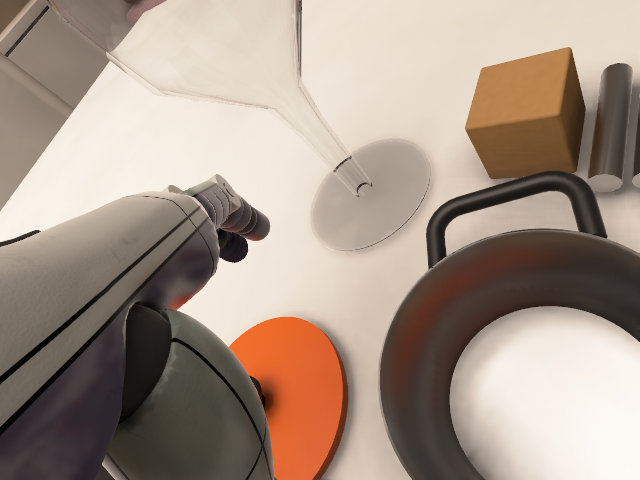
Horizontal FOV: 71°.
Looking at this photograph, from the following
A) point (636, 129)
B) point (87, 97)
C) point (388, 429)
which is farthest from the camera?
point (87, 97)

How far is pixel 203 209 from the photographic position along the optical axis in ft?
0.422

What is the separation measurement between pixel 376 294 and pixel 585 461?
0.143m

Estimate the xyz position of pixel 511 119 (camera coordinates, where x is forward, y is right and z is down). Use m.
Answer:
(0.241, 0.103, -0.065)

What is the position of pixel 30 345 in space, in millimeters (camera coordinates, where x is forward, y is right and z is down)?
(58, -37, 14)

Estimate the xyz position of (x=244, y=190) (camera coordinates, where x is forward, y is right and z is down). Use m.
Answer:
(0.458, -0.077, -0.050)

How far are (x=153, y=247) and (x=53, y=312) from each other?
0.032m

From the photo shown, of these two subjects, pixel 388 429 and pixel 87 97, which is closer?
pixel 388 429

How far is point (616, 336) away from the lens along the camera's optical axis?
0.201 metres

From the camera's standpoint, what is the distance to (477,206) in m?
0.232

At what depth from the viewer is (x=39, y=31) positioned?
1963 mm

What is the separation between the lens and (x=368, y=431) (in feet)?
0.817

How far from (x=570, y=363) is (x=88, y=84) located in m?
2.398

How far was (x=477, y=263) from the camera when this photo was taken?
21.3 cm

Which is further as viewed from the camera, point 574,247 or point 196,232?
point 574,247

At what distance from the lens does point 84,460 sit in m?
0.062

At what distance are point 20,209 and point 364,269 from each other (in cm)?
88.9

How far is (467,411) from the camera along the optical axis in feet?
0.722

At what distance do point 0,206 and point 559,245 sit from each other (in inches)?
86.56

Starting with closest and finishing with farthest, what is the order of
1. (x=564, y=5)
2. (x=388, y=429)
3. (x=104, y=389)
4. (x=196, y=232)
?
(x=104, y=389) < (x=196, y=232) < (x=388, y=429) < (x=564, y=5)

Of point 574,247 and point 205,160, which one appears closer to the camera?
point 574,247

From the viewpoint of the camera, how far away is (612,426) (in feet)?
0.607

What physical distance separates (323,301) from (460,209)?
0.408 ft
